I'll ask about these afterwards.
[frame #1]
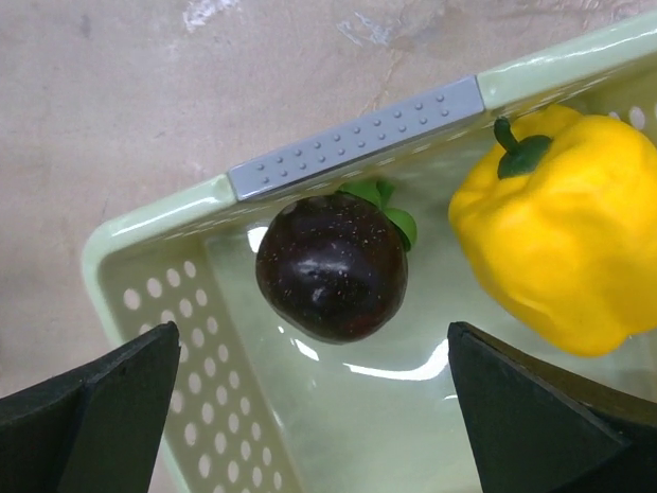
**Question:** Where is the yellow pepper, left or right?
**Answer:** Right.

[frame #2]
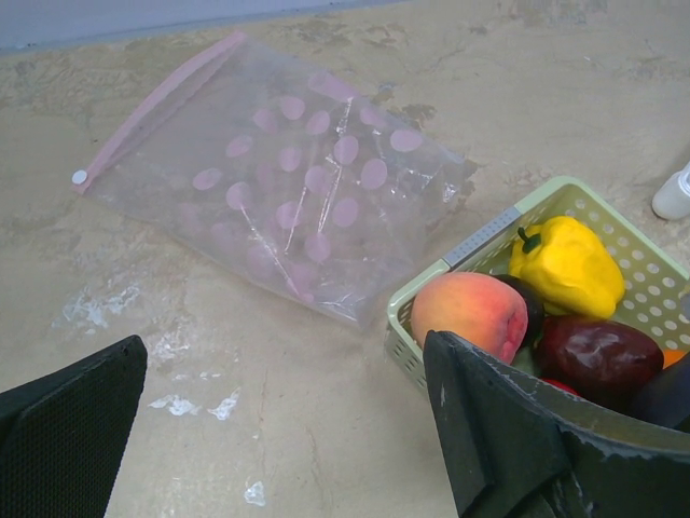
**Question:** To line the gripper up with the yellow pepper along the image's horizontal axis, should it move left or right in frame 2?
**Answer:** Right.

